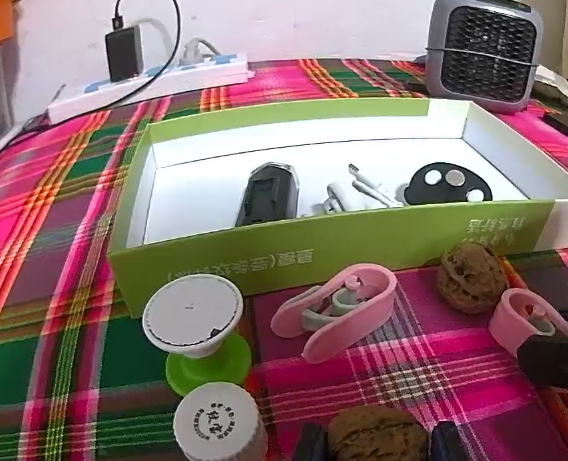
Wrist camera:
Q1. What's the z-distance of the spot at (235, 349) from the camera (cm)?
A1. 14.7 cm

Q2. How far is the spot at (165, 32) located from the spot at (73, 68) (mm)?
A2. 146 mm

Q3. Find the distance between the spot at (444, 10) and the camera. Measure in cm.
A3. 35.7 cm

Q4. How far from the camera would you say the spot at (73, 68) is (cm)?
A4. 53.2 cm

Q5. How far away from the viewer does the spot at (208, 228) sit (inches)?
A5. 8.6 in

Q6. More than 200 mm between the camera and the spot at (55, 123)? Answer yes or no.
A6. yes

